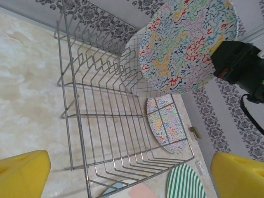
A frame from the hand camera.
(1) Checking: how far is the raised floral plate at x=185, y=45 from my camera right now?
A: 577 mm
B: 371 mm
C: 898 mm
D: 238 mm
Solution: B
(2) Estimate the distance between the camera and pixel x=220, y=17.
A: 315 mm
B: 467 mm
Solution: A
(3) What's the distance from my viewpoint to pixel x=36, y=152?
A: 86 mm
B: 178 mm
C: 41 mm
D: 20 mm
Solution: A
(4) Looking at this photo, what's the depth of pixel x=117, y=101?
A: 234 mm
B: 506 mm
Solution: B
(5) How far is pixel x=95, y=75 from me, looking through this camera?
A: 464 mm
B: 1837 mm
C: 924 mm
Solution: A
(6) Quick one: pixel x=182, y=154 nearer the lens than pixel x=51, y=86?
A: Yes
B: No
Solution: B
